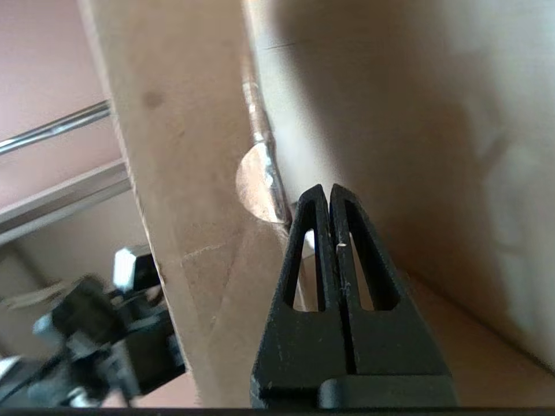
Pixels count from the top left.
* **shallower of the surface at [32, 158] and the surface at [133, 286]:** the surface at [133, 286]
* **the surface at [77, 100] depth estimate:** 97.1 centimetres
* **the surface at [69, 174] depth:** 100.7 centimetres
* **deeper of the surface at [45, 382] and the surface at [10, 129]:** the surface at [10, 129]
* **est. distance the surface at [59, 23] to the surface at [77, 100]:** 18.4 centimetres
